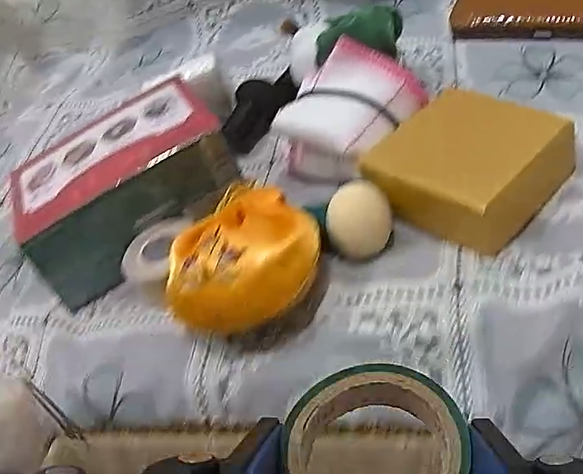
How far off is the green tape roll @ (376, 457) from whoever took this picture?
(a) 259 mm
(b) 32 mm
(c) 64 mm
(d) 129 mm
a
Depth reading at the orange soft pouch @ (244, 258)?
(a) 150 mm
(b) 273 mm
b
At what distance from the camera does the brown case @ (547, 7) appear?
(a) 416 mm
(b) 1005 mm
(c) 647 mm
a
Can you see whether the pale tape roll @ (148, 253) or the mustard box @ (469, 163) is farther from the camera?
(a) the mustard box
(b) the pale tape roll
b
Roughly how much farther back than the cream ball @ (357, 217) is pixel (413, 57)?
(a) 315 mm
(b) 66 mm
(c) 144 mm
c
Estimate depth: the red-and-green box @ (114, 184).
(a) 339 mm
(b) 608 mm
a
